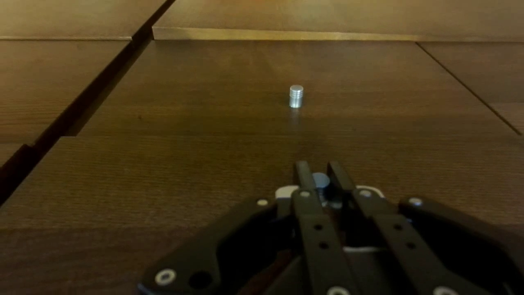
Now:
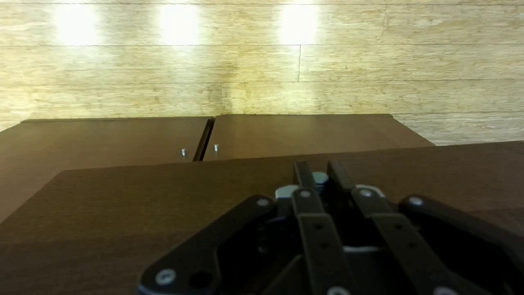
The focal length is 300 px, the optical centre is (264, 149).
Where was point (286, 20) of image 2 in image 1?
out of view
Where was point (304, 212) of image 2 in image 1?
on the gripper
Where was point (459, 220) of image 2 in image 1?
on the gripper
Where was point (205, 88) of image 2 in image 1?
out of view
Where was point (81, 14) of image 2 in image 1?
out of view
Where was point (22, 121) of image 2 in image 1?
out of view
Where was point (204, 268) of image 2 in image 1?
on the gripper
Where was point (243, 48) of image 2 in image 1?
out of view
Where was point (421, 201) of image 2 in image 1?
on the gripper
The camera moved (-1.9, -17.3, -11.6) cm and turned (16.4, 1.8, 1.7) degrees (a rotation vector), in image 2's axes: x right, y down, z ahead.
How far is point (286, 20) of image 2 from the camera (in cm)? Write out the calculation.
Same point in image 1: out of view, so can't triangulate
Estimated depth: about 110.3 cm
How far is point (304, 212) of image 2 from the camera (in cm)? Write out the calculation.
Same point in image 1: it moves with the camera, so can't triangulate
Estimated depth: about 11.1 cm
